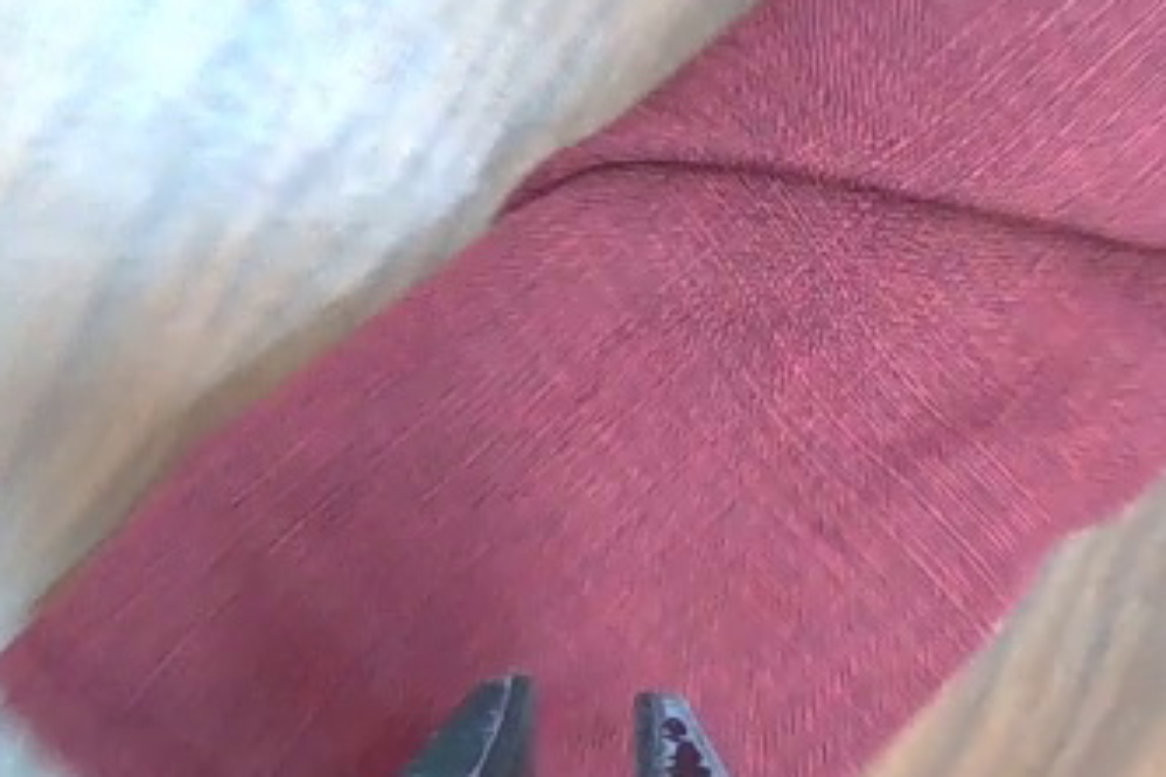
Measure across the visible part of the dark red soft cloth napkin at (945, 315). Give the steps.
Actual size ≈ 8.7 cm
Endpoints: (695, 60), (1126, 500)
Size in the image = √((1126 - 695)² + (500 - 60)²) = 616 px
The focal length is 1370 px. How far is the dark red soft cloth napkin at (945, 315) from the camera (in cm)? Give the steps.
Depth = focal length · actual size / size in the image = 1370 · 8.7 / 616 = 19.3 cm
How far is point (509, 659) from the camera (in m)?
0.177
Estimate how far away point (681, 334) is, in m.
0.176
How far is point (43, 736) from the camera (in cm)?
16.7
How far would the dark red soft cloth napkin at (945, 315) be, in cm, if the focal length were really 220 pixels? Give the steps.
Depth = focal length · actual size / size in the image = 220 · 8.7 / 616 = 3.1 cm
